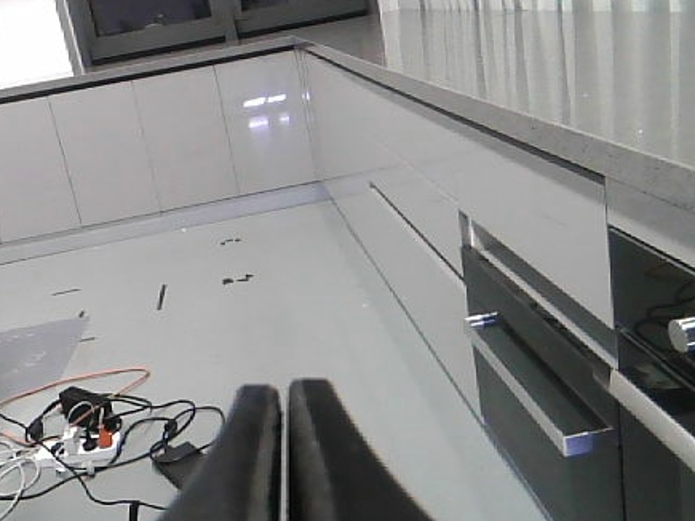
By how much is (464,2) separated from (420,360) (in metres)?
1.600

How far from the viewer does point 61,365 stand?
2.549m

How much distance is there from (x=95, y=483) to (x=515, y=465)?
3.222 feet

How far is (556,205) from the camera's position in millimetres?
1030

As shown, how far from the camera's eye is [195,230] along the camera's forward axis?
3827 mm

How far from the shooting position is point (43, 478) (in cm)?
192.1

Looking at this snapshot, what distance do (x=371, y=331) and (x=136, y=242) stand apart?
176.8 cm

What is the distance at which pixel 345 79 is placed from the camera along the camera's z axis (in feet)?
7.939

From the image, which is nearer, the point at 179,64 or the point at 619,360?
the point at 619,360

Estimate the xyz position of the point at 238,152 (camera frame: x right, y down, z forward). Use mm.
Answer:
(-531, -528, 3816)

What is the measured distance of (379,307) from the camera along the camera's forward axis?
2.621 meters

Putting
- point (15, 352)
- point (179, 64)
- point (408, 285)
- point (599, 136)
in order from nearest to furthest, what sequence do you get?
point (599, 136) → point (408, 285) → point (15, 352) → point (179, 64)

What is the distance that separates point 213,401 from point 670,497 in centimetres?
143.3

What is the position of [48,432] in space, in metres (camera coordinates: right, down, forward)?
(-0.819, 0.473, 2.128)

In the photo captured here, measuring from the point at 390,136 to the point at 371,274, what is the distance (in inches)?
40.61

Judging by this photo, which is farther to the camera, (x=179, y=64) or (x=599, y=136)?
(x=179, y=64)

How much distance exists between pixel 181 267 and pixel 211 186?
0.666 m

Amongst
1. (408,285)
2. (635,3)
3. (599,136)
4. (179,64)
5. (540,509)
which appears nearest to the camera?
(599,136)

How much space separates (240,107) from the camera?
3.745 meters

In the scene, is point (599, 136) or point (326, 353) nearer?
point (599, 136)

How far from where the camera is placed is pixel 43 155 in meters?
3.636

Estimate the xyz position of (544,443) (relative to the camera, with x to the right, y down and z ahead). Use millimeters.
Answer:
(323, 303, 1358)

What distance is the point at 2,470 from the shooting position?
1978 millimetres
